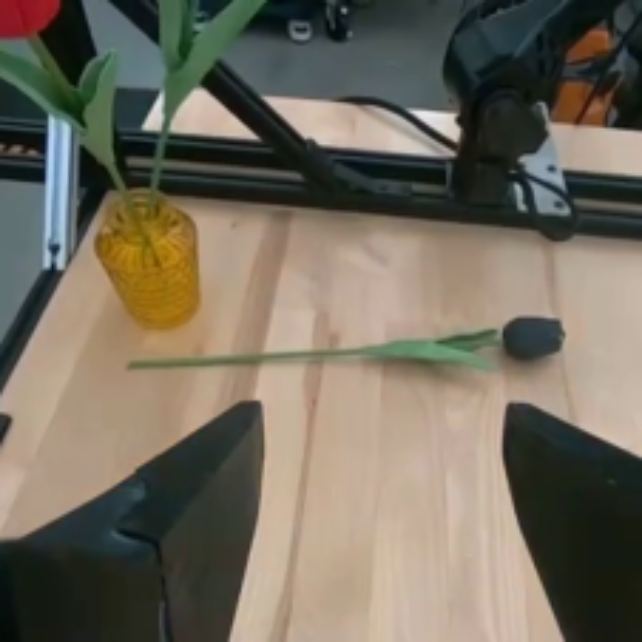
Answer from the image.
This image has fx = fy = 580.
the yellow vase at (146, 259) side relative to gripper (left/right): Left
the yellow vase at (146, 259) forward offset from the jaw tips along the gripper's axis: 31 cm
